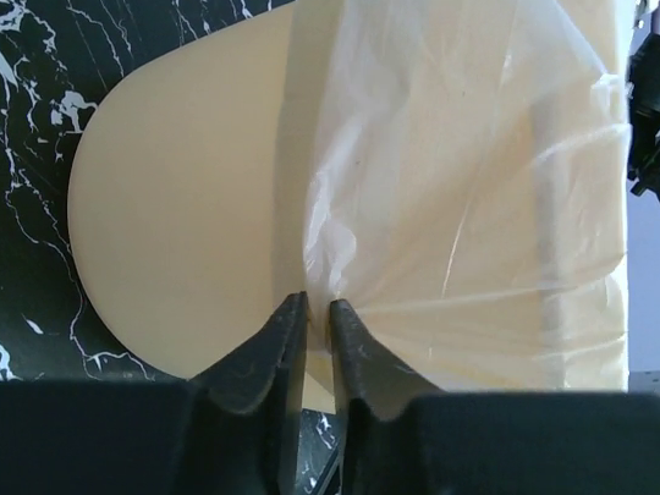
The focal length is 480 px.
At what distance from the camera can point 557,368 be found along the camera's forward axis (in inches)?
7.80

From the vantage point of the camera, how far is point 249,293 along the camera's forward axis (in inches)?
7.38

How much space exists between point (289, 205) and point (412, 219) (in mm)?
46

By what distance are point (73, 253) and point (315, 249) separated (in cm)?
15.5

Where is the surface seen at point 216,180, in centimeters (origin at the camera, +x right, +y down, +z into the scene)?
(-4.4, -2.6, 18.3)

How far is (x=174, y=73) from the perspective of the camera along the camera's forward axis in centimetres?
21.5

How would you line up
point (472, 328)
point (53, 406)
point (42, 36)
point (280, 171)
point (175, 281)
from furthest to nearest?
1. point (42, 36)
2. point (175, 281)
3. point (472, 328)
4. point (280, 171)
5. point (53, 406)

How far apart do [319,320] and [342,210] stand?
0.037 metres

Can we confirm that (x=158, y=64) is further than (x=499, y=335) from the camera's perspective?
Yes

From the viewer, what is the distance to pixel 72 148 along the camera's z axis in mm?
252

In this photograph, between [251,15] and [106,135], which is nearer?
[106,135]

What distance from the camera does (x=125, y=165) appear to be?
8.36 inches

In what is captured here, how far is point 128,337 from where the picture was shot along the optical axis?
0.847 ft

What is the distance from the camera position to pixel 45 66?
9.45 inches

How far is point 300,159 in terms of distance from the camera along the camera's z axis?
0.157 metres

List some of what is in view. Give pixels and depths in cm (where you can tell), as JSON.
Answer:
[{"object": "bin wall", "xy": [176, 218], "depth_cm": 19.7}, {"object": "bag", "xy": [468, 192]}]

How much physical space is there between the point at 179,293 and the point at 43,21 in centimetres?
16.1

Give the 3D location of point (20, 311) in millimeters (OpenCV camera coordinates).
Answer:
(-150, 31, 226)
